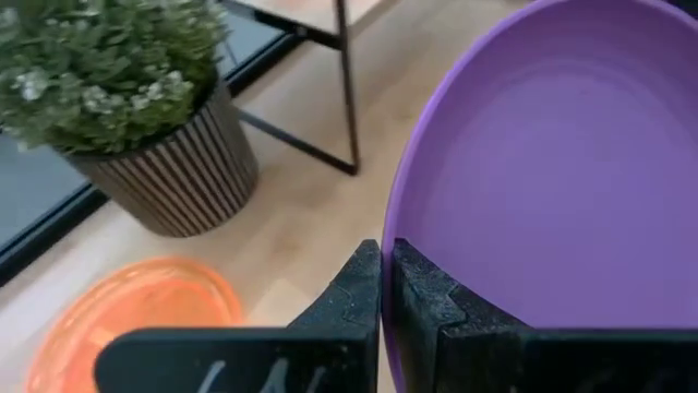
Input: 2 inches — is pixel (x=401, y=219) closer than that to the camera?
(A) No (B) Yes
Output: A
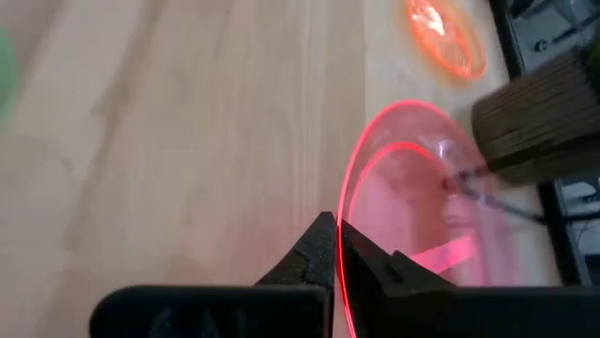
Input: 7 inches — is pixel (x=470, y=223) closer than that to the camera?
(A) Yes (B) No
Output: B
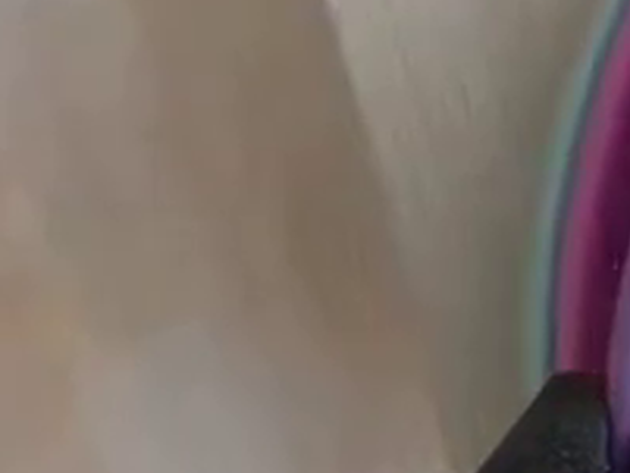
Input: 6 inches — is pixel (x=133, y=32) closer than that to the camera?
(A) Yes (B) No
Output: B
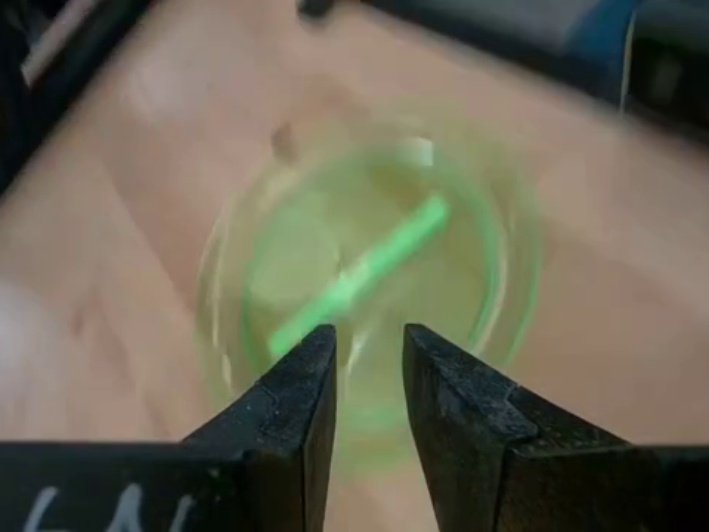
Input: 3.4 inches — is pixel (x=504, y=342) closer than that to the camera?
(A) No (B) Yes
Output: A
